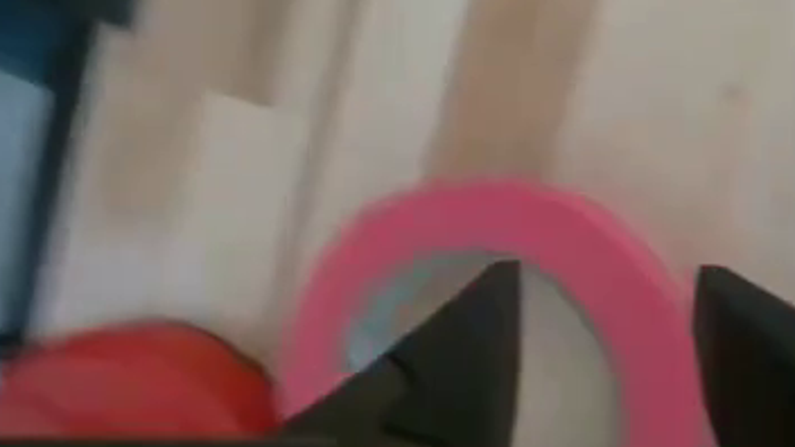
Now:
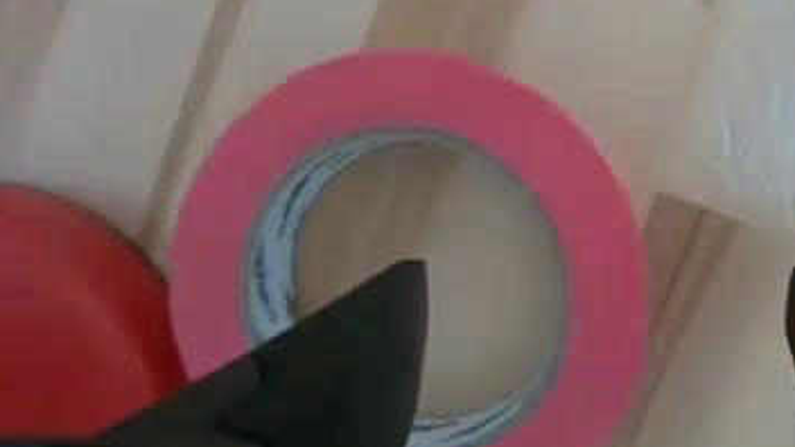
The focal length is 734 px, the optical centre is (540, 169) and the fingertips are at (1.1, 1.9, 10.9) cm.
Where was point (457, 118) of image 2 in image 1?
[511, 238]
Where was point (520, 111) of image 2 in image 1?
[560, 225]
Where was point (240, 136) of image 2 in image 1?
[330, 269]
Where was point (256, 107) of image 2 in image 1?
[341, 241]
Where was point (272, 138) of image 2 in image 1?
[351, 272]
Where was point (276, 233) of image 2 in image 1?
[363, 351]
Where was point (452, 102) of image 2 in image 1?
[498, 224]
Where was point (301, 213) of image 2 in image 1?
[388, 330]
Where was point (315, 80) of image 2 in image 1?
[388, 212]
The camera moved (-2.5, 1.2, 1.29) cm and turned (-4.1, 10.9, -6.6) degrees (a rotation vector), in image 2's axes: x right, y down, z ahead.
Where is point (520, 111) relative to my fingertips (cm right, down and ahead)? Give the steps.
In image 1: (560, 225)
Lens distortion: small
With the camera's turn undone = (560, 225) rotated by (4.1, -10.9, 6.6) degrees = (416, 167)
Shift in x = 416 − 520 = -104 px
Pixels from centre = 416 − 540 = -124 px
Depth = (focal length × move right − pixels from centre × move ahead) ÷ shift = (734 × (-2.5) − (-124) × 1.29) ÷ (-104) = (-1835 − (-159.96)) ÷ (-104) = -1675.04 ÷ (-104) = 16.1 cm
Right of the camera = (x − centre x) × depth ÷ focal length = (520 − 540) × 16.1 ÷ 734 = -0.4 cm
Down from the camera = (y − centre y) × depth ÷ focal length = (111 − 169) × 16.1 ÷ 734 = -1.3 cm
Offset = (right, down, depth) − fingertips = (-0.4, -1.3, 16.1) − (1.1, 1.9, 10.9) = (-1.5, -3.2, 5.2) cm
Between the fingers? no
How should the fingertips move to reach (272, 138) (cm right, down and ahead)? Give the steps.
In image 1: (351, 272)
Lens distortion: small
With the camera's turn undone = (351, 272) rotated by (4.1, -10.9, 6.6) degrees = (186, 192)
Shift in x = 186 − 272 = -86 px
Pixels from centre = 186 − 540 = -354 px
Depth = (focal length × move right − pixels from centre × move ahead) ÷ shift = (734 × (-2.5) − (-354) × 1.29) ÷ (-86) = (-1835 − (-456.66)) ÷ (-86) = -1378.34 ÷ (-86) = 16.0 cm
Right of the camera = (x − centre x) × depth ÷ focal length = (272 − 540) × 16.0 ÷ 734 = -5.8 cm
Down from the camera = (y − centre y) × depth ÷ focal length = (138 − 169) × 16.0 ÷ 734 = -0.7 cm
Offset = (right, down, depth) − fingertips = (-5.8, -0.7, 16.0) − (1.1, 1.9, 10.9) = (-6.9, -2.6, 5.1) cm
Between the fingers? no
